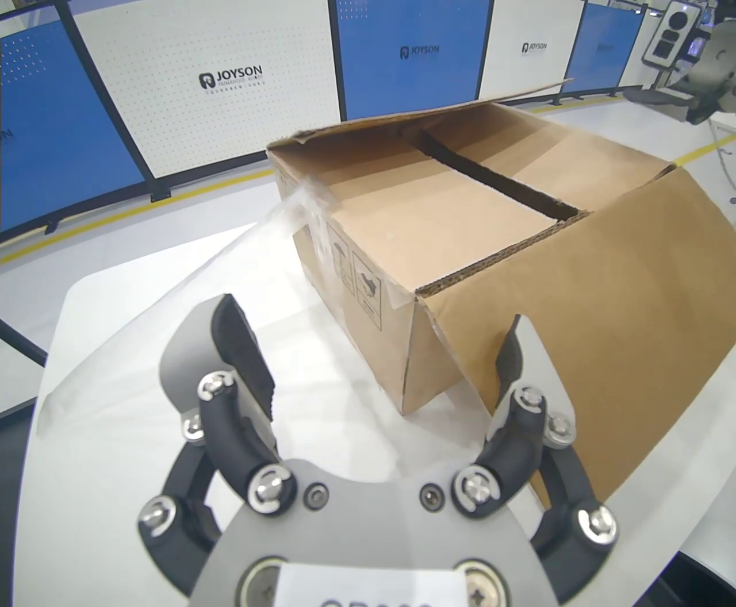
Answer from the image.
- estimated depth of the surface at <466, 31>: 2.193 m
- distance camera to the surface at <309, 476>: 0.061 m
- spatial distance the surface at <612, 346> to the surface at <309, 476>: 0.168 m
